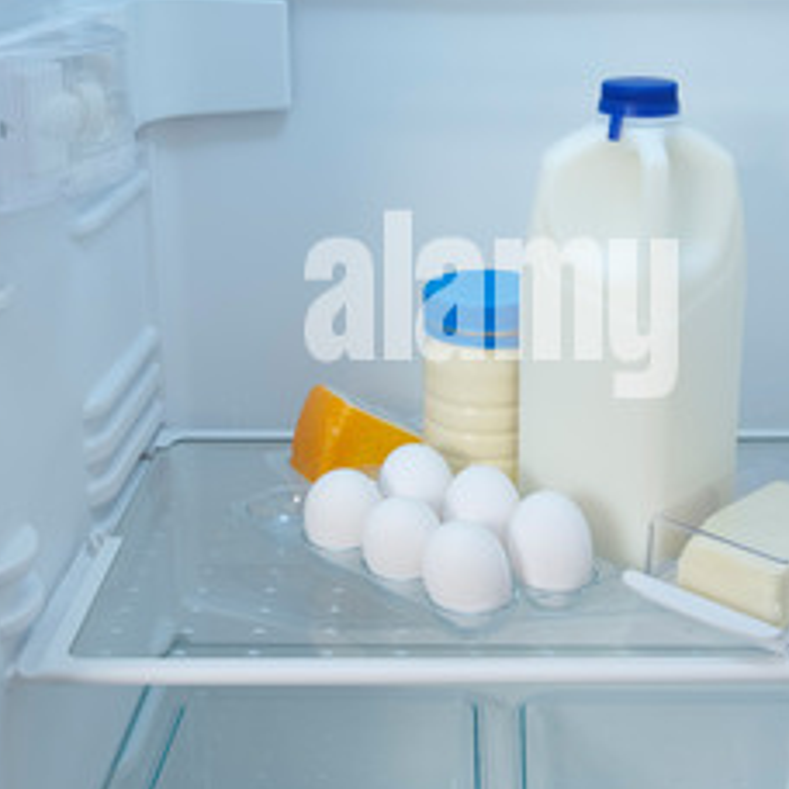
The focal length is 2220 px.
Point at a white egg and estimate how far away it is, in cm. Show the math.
Position in the image: (465, 569)
Edges: (437, 527), (493, 610)
Size in pixels = sqrt((493 - 437)^2 + (610 - 527)^2) = 100 px
Real size ≈ 5.0 cm
Distance = focal length * real size / size in pixels = 2220 * 5.0 / 100 = 111.0 cm
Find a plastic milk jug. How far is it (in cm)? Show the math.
Position in the image: (631, 320)
Edges: (624, 565), (641, 81)
Size in pixels = sqrt((641 - 624)^2 + (565 - 81)^2) = 484 px
Real size ≈ 24.8 cm
Distance = focal length * real size / size in pixels = 2220 * 24.8 / 484 = 113.8 cm
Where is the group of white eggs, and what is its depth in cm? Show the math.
Position in the image: (451, 531)
Edges: (306, 500), (593, 562)
Size in pixels = sqrt((593 - 306)^2 + (562 - 500)^2) = 294 px
Real size ≈ 15.0 cm
Distance = focal length * real size / size in pixels = 2220 * 15.0 / 294 = 113.3 cm
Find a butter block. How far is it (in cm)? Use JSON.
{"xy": [780, 551], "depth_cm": 109.4}
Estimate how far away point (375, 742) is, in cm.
133.5
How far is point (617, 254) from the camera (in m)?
1.116
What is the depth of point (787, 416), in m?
1.405
